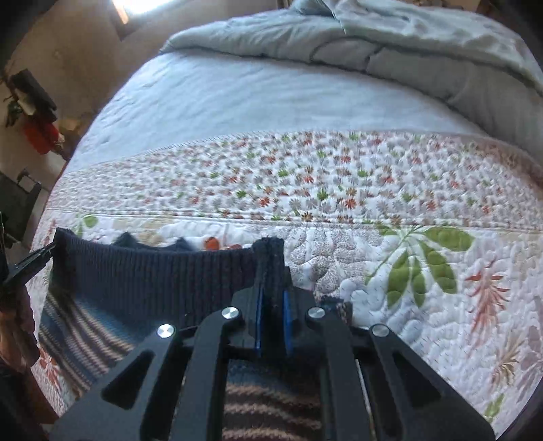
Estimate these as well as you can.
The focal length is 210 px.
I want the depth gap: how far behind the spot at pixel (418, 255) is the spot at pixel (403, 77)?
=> Approximately 111mm.
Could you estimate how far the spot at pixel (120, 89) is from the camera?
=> 693mm or so.
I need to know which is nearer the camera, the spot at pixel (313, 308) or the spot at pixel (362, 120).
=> The spot at pixel (313, 308).
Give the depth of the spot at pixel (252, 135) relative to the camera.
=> The spot at pixel (252, 135) sits about 320mm away.
